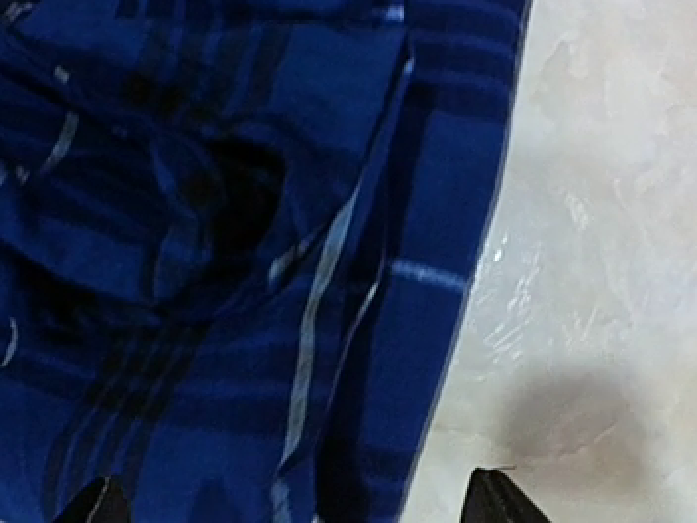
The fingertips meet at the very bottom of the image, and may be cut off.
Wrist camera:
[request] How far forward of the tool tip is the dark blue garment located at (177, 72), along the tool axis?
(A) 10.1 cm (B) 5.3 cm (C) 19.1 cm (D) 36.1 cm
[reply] A
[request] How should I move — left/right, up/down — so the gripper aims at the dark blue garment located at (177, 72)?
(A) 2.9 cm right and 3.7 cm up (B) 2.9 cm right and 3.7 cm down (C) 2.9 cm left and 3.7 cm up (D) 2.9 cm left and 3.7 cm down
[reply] C
